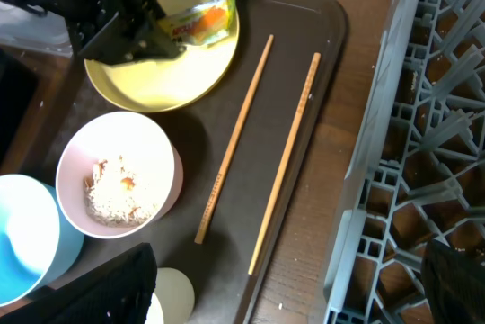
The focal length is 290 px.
- Which vertical adjustment, up or down in the camera picture, aims the jaws straight at the black tray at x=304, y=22?
- Up
- left or right to line up w/ the black tray?
- Right
- By how much should the gripper move forward to bring its tips level with the black tray in mm?
- 297 millimetres
